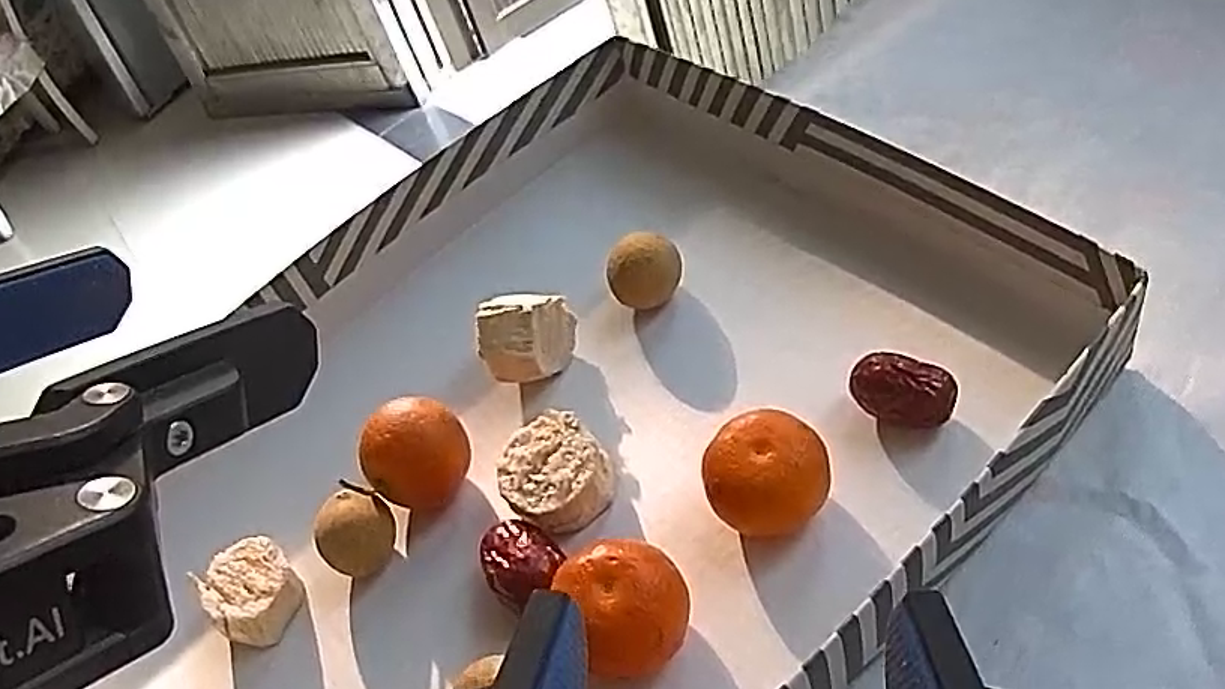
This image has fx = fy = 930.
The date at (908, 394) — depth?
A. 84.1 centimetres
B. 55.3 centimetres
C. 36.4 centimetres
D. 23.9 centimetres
D.
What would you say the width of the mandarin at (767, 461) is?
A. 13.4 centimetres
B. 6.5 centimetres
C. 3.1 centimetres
C.
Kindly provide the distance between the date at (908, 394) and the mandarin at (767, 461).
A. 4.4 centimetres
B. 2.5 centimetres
A.
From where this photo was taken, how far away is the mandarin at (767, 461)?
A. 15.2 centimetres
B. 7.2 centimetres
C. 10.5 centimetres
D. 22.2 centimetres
D.
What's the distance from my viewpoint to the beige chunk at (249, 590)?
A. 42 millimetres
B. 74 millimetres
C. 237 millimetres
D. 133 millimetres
C.
